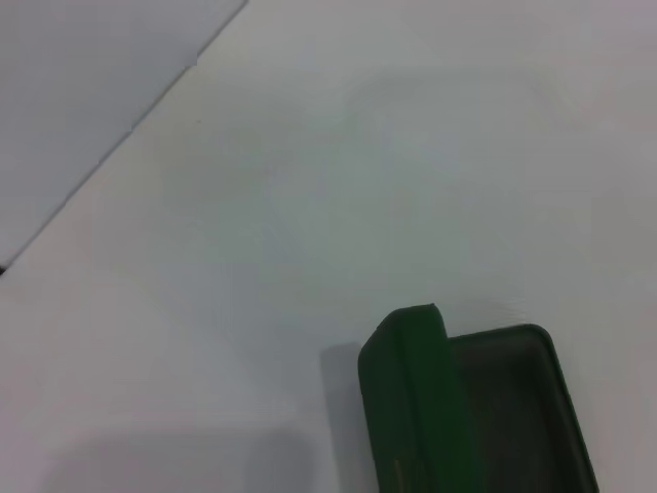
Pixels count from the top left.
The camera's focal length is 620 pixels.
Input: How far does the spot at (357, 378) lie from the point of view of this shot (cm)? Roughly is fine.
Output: 27 cm.
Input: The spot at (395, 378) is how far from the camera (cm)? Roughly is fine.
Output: 20 cm.
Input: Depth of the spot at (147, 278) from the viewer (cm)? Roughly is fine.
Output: 30 cm.
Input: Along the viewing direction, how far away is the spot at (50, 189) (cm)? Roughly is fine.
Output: 30 cm.
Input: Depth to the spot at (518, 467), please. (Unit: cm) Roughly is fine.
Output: 25 cm.
